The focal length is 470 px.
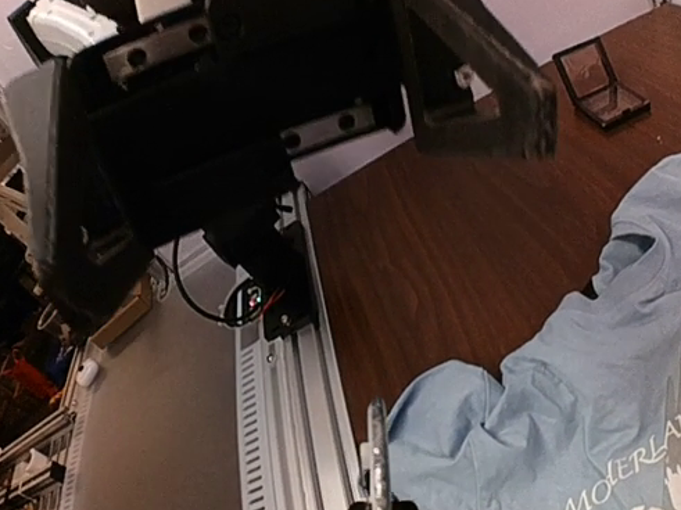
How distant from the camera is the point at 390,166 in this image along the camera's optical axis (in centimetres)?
65.0

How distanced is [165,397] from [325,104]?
0.534 m

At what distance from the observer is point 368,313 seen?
0.480m

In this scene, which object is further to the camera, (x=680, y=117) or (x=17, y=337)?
(x=17, y=337)

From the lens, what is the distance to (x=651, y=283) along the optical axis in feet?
0.962

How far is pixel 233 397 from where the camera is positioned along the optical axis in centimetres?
49.9

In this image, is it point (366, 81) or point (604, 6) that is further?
point (604, 6)

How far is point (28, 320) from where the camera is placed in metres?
3.071

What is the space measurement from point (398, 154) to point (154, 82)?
0.557 meters

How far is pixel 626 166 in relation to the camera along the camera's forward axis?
41.3cm

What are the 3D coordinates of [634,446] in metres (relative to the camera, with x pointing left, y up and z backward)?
(-0.187, -0.124, -0.243)

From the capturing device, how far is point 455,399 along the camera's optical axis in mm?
318

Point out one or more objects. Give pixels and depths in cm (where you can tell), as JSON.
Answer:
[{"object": "brooch", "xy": [375, 476]}, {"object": "table", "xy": [488, 234], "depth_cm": 45.8}, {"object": "small black open case", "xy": [599, 82], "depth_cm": 50.8}, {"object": "metal rail", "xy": [282, 470], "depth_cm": 39.7}]

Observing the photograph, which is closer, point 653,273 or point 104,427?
point 653,273

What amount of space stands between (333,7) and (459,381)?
0.912ft

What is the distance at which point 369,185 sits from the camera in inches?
25.39

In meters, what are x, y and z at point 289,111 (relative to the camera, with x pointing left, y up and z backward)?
(0.016, 0.045, -0.143)

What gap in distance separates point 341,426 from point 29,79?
1.218 feet
